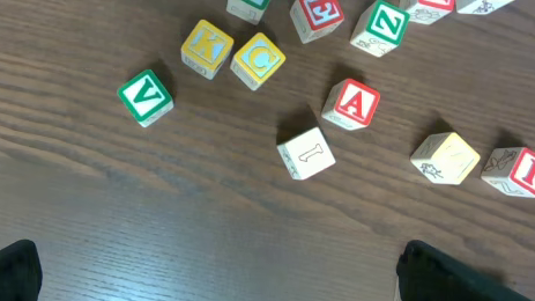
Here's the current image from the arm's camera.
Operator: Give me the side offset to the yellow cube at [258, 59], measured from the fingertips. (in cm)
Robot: 3.2 right
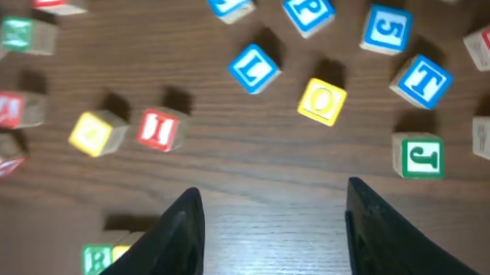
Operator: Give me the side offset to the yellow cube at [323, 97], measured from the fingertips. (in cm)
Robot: 4.4 right
